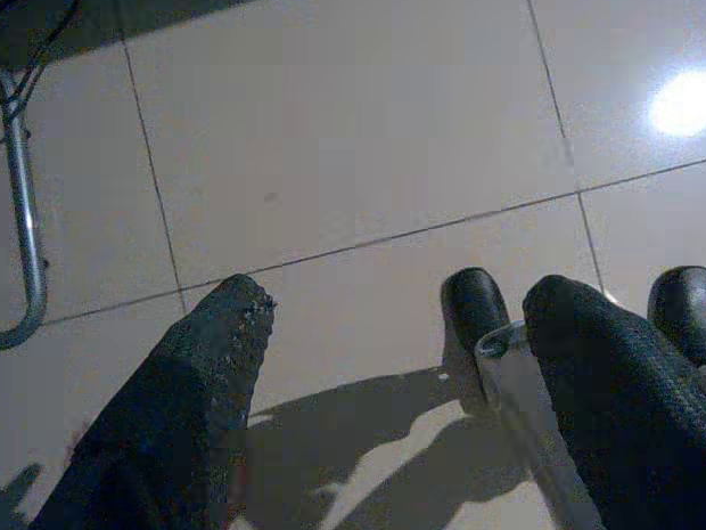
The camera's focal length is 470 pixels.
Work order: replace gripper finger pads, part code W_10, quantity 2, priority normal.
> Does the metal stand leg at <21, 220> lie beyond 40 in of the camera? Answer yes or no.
no
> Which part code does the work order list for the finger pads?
W_10
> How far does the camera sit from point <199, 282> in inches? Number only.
26.2
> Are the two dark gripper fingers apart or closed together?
They are wide apart.
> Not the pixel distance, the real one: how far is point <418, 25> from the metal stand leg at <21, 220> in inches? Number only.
25.0
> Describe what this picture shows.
Two dark, textured gripper fingers reach in over a pale tiled floor, with black rounded shoe-like tips near the right one and a bent metal tube at the left edge.
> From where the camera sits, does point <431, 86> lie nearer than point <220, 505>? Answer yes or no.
no
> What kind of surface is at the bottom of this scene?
A pale tiled floor.
